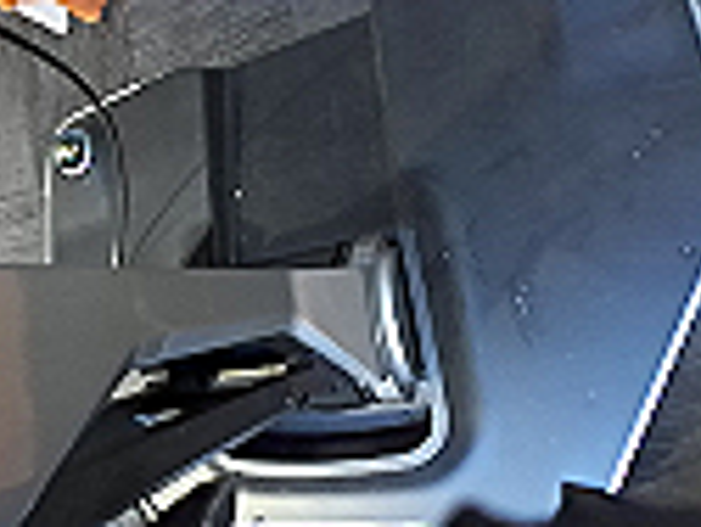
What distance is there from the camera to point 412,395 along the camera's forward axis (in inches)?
14.24

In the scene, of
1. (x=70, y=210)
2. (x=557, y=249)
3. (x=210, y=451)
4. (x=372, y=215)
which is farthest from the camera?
(x=70, y=210)

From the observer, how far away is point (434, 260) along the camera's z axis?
400 mm

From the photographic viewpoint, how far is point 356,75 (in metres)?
0.490

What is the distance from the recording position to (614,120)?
374mm

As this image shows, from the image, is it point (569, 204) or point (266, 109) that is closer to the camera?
point (569, 204)

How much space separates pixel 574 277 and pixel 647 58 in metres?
0.168

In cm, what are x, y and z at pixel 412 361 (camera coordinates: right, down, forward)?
(4.3, 6.9, 34.6)

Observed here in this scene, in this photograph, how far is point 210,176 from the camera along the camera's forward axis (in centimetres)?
48.8

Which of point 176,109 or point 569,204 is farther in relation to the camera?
point 176,109

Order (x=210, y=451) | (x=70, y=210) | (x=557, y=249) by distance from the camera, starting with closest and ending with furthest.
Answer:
(x=210, y=451), (x=557, y=249), (x=70, y=210)

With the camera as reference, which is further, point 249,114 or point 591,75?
point 249,114

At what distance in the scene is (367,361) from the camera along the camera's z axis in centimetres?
30.0

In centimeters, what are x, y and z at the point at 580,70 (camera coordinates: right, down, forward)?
(17.4, -14.7, 38.6)

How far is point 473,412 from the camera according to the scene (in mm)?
374

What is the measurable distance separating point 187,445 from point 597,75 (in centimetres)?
38.1

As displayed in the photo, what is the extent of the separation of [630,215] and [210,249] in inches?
13.89

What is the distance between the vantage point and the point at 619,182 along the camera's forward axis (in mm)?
367

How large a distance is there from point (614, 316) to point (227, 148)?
0.387 metres

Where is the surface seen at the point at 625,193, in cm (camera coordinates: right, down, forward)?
(19.5, -5.0, 36.4)

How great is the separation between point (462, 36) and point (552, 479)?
0.353 metres

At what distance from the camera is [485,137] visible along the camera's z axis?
1.322 feet

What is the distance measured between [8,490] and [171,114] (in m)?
0.478
